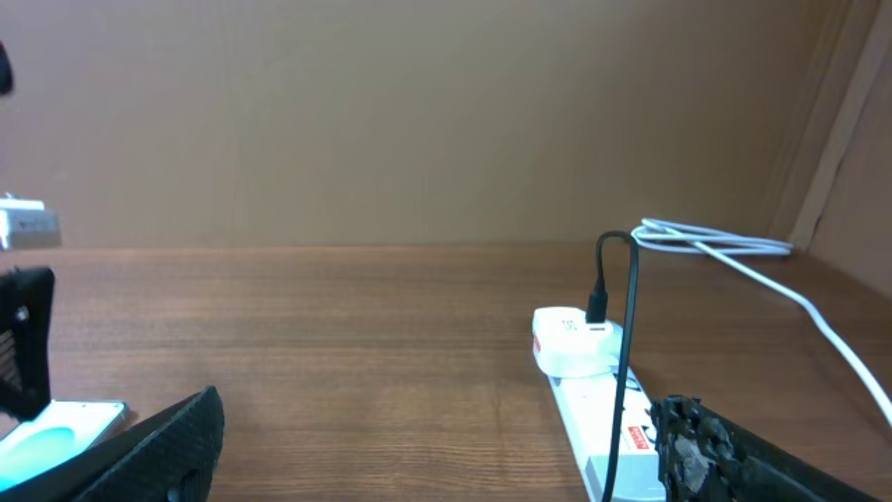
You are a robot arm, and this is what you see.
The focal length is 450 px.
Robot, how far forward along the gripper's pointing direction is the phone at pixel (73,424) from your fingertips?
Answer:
Looks like 17.2 cm.
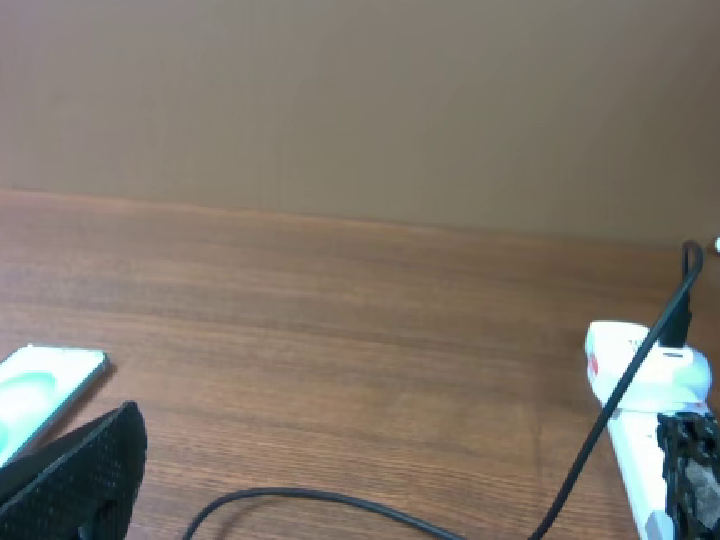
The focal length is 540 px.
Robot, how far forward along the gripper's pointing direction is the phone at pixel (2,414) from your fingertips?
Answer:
Looks like 18.3 cm.
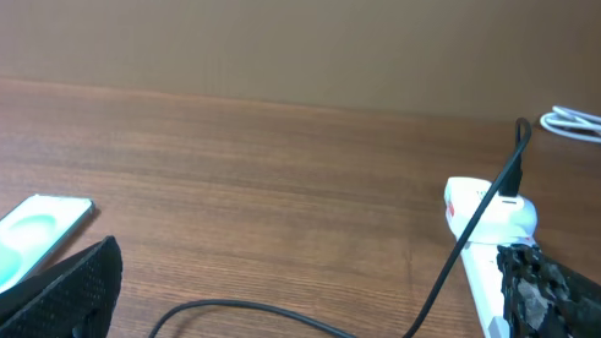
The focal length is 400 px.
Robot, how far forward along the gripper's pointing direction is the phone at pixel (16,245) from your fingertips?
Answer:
Looks like 18.3 cm.
